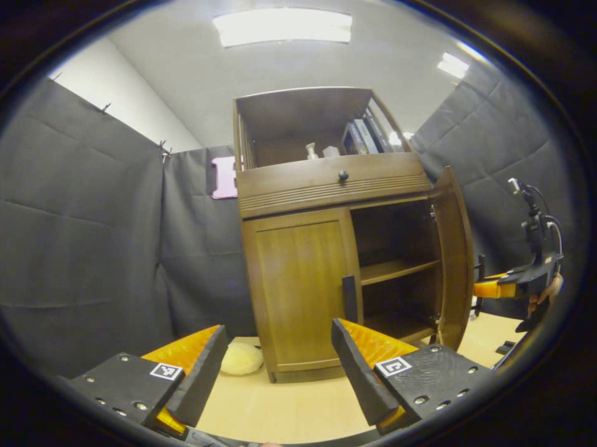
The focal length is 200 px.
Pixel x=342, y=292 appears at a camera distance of 44 cm.
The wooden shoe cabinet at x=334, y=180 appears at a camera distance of 49 cm.
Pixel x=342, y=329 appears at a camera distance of 12 cm.
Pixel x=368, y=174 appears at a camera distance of 50 cm.
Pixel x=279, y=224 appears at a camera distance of 44 cm.
